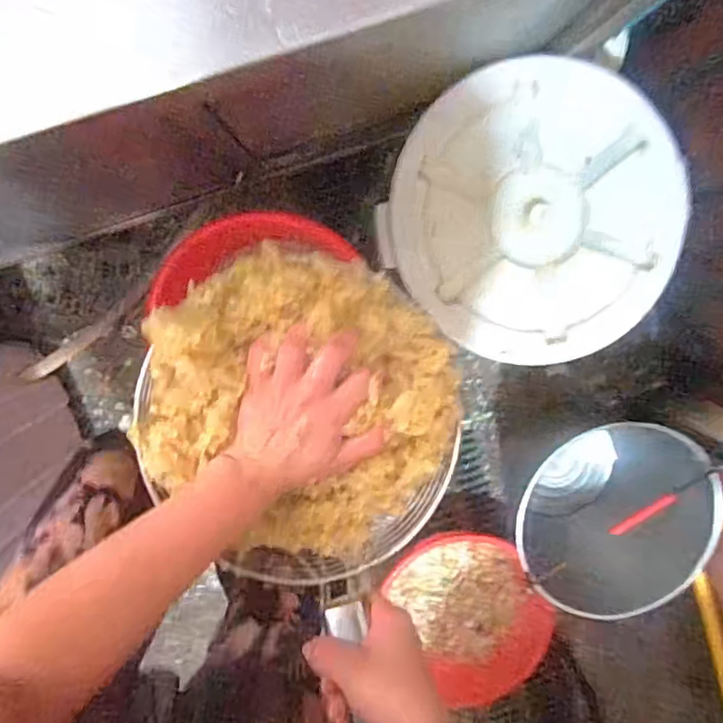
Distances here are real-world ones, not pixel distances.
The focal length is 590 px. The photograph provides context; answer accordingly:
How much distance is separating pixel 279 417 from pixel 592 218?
543mm

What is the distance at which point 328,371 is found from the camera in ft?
1.438

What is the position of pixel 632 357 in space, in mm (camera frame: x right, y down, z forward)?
(538, -11, 1154)

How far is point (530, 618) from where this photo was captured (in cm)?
120.7

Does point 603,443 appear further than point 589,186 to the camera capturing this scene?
Yes

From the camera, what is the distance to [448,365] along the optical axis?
455mm

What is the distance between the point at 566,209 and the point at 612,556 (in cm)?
75.2

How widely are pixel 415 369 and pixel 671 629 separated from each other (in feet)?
4.222

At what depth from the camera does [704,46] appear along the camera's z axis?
75.0 cm

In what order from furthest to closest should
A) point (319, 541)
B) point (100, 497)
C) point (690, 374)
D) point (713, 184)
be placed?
1. point (690, 374)
2. point (713, 184)
3. point (100, 497)
4. point (319, 541)

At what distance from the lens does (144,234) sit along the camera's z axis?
3.538 feet

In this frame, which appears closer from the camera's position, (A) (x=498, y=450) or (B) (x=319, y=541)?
(B) (x=319, y=541)

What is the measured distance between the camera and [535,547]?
4.094 ft

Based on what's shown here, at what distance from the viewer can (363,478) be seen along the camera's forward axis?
462 millimetres

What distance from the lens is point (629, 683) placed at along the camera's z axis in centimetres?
146.6

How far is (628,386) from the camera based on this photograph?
1.166 m

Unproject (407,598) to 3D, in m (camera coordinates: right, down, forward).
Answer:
(0.096, 0.478, 1.231)

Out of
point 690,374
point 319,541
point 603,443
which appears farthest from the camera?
point 603,443

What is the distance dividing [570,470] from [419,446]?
2.800 ft

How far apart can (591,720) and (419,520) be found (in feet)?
3.117

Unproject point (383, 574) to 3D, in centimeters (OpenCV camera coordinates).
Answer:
(4.6, 41.7, 119.5)

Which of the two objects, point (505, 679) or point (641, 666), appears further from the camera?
point (641, 666)

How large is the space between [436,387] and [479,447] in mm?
789
